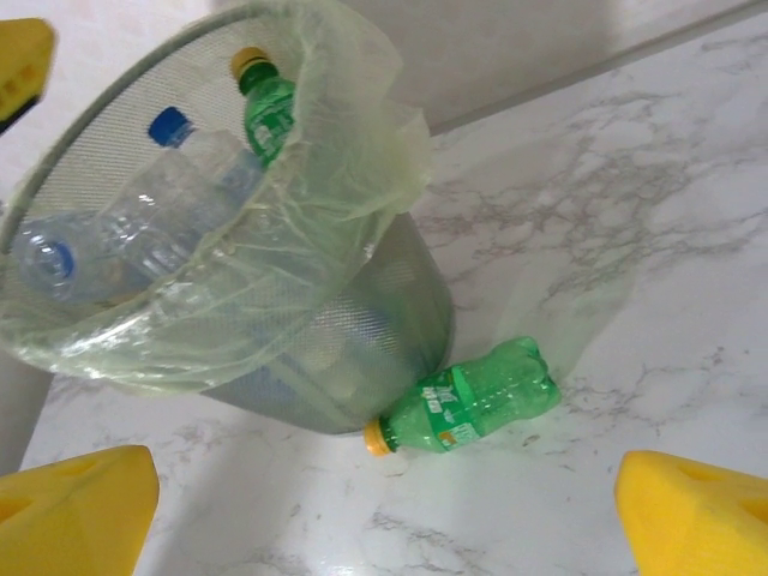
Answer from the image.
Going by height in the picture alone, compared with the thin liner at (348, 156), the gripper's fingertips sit lower.
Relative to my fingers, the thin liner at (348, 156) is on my left.
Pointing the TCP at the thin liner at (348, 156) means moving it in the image up.
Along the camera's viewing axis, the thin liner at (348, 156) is 221mm out.
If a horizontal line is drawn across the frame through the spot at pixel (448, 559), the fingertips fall above it.
